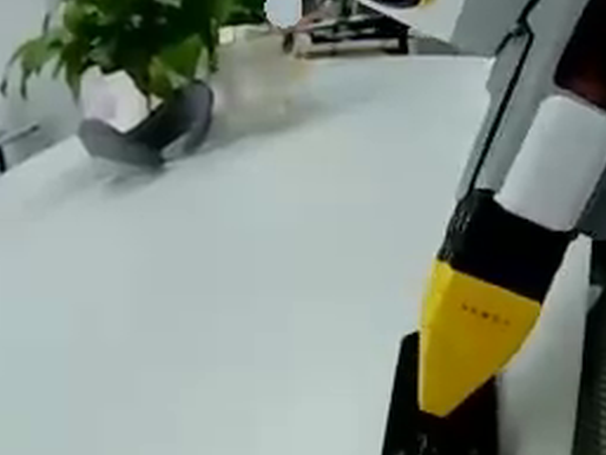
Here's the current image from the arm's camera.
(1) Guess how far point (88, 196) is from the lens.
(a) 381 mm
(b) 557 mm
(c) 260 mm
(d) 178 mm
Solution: b
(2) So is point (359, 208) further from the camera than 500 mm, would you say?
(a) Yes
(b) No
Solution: b
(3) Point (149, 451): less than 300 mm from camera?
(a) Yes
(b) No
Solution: a
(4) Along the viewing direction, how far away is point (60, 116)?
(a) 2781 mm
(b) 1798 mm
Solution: a
